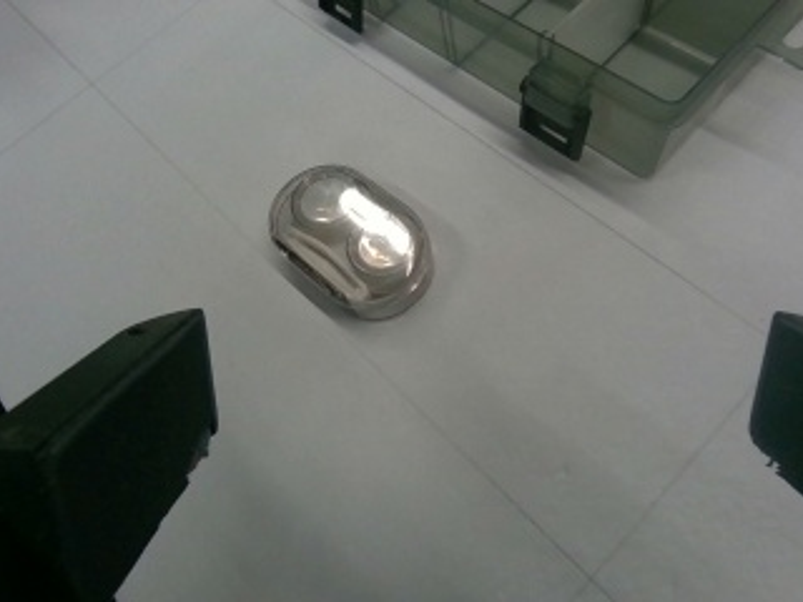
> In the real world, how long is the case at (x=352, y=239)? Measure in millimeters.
Approx. 65 mm
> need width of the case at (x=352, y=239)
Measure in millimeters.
Approx. 40 mm
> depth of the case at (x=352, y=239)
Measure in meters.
Approx. 0.189 m
